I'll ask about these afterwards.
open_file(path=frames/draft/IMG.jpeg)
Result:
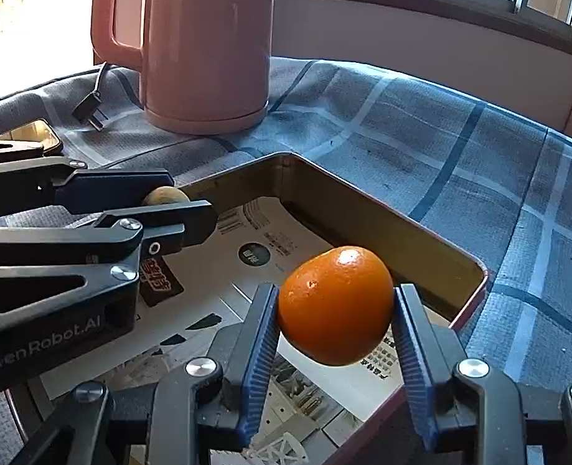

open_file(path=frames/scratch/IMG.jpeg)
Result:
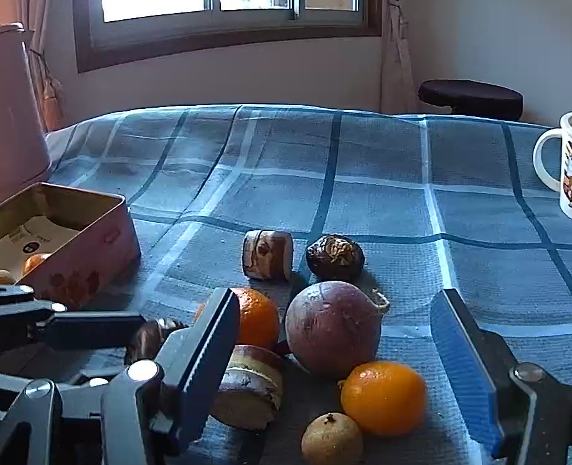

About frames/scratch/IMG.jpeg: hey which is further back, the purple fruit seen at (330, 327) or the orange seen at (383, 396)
The purple fruit.
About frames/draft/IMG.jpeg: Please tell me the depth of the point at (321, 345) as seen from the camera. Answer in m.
0.104 m.
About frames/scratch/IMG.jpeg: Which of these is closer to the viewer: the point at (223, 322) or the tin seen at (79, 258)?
The point at (223, 322).
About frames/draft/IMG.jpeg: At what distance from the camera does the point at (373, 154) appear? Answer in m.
0.334 m.
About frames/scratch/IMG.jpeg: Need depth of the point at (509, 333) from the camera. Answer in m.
0.202 m.
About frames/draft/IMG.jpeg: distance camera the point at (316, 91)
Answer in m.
0.403 m.
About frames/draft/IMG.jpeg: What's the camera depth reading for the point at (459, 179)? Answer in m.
0.302 m.
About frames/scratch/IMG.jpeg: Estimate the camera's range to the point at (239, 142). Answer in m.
0.448 m.
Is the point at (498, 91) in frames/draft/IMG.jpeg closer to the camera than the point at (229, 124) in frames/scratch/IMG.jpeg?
No.
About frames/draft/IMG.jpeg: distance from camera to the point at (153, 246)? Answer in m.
0.127 m.
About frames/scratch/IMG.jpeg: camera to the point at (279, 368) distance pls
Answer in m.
0.180 m.
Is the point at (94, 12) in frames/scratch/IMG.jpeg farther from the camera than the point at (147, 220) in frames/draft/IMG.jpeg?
Yes.
